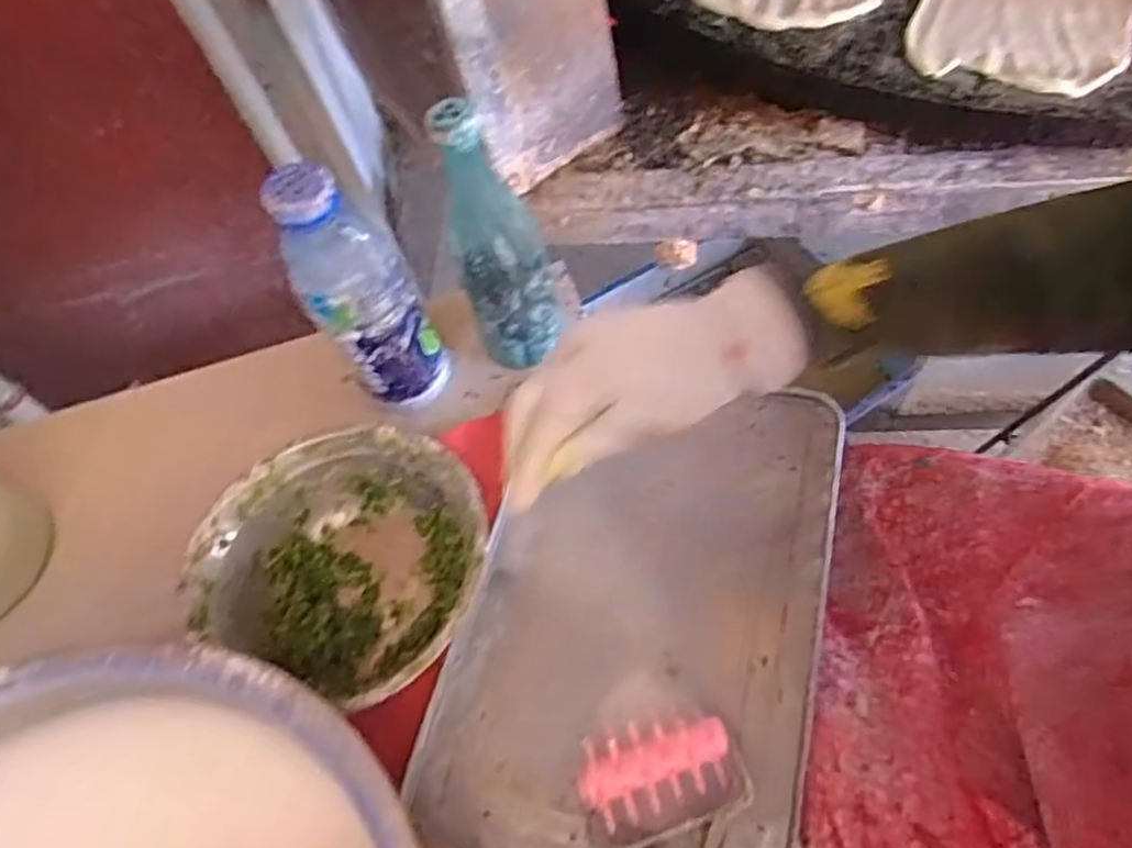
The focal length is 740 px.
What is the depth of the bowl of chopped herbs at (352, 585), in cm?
50.0
